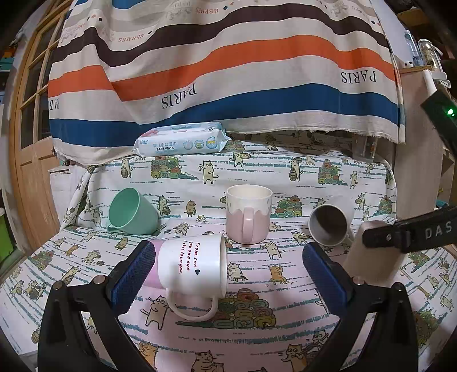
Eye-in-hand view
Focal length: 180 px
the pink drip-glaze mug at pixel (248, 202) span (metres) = 0.115
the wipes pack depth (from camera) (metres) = 0.351
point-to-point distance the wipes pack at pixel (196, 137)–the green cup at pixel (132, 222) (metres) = 0.213
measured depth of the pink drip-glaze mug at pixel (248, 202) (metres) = 0.277
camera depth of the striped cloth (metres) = 0.303
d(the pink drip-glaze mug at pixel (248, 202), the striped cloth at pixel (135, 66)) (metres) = 0.410
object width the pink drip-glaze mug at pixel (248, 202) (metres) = 0.075
